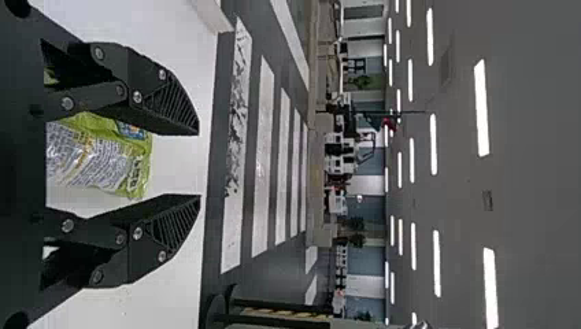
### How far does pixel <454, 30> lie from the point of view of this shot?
about 506.1 centimeters

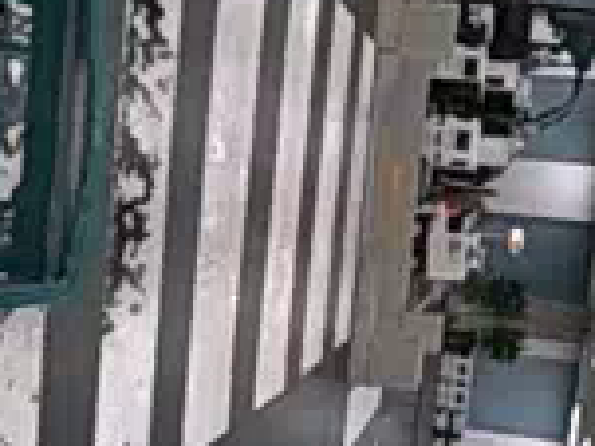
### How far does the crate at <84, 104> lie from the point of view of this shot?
about 50.9 centimeters

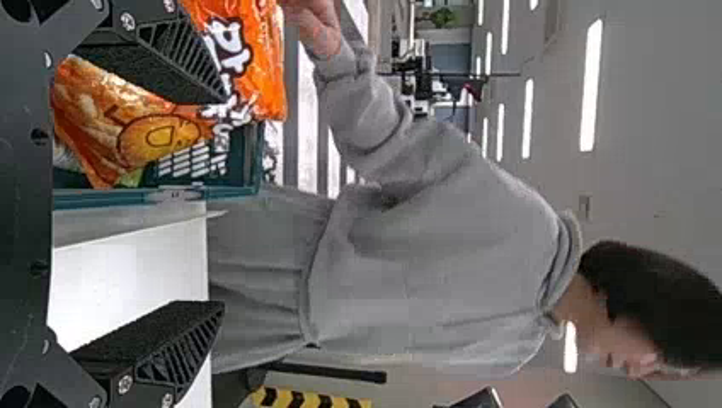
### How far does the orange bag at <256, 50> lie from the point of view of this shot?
about 35.3 centimeters

